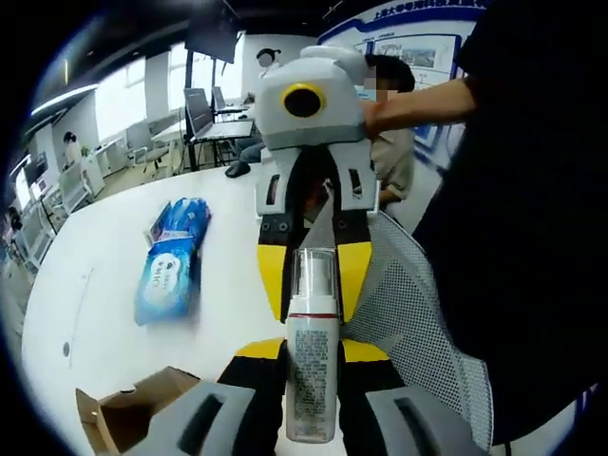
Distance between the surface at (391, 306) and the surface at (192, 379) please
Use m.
Roughly 0.277 m.
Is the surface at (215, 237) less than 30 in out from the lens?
Yes.
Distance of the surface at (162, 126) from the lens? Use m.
Roughly 2.546 m.
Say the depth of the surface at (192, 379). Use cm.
Roughly 17.5 cm.
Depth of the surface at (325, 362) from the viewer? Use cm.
Roughly 9.0 cm.
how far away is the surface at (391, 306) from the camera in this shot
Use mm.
Roughly 244 mm.
